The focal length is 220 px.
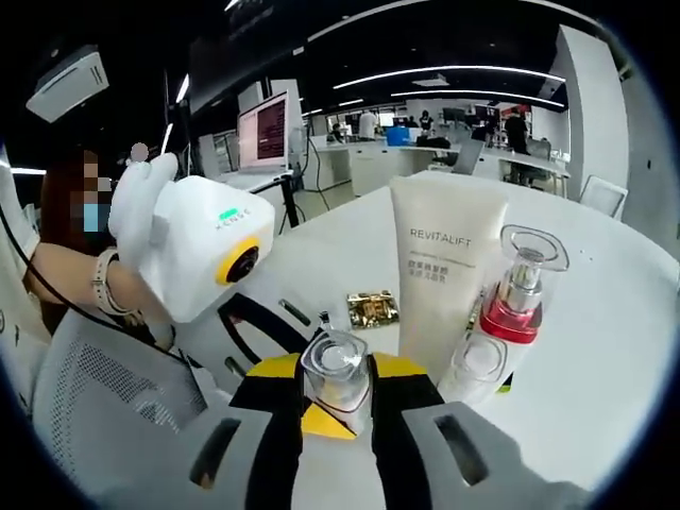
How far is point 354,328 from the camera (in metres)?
0.26

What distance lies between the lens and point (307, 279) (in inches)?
14.38

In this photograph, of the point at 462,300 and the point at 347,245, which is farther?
the point at 347,245

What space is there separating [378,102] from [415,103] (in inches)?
36.51

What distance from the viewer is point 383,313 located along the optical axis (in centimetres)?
27.6

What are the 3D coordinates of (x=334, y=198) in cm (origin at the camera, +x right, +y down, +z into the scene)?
(-3.9, -82.1, 313.3)

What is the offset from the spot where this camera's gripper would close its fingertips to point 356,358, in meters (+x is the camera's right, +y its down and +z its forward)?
(-0.001, -0.003, -0.021)

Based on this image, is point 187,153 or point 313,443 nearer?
point 313,443

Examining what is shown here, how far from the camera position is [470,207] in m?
0.09

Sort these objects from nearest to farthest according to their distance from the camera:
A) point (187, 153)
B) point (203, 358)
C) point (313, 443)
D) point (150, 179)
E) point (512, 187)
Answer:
point (150, 179), point (203, 358), point (313, 443), point (512, 187), point (187, 153)

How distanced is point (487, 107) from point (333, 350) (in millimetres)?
5191

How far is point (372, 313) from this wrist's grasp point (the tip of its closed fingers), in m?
0.15

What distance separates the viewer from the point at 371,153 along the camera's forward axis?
8.341ft

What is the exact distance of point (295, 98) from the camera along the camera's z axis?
142.45 inches

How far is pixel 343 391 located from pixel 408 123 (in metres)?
5.84

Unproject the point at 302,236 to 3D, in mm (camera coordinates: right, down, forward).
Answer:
(-80, -45, 517)

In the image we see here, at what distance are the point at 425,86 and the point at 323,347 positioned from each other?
598.1cm

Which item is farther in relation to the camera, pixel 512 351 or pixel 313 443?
pixel 313 443

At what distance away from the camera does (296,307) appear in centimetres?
31.0

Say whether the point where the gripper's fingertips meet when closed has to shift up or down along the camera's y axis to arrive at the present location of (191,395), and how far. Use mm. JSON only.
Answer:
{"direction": "down", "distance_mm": 110}

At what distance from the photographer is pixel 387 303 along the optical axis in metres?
0.29

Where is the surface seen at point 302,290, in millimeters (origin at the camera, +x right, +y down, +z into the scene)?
(-54, 54, 344)

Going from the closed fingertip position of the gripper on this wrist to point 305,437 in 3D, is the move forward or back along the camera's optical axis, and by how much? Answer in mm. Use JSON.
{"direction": "forward", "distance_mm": 24}

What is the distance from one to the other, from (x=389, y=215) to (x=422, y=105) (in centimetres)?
543.6

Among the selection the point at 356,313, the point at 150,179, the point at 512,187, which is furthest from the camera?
the point at 512,187

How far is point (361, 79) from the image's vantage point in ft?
12.63

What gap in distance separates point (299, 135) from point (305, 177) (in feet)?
2.53
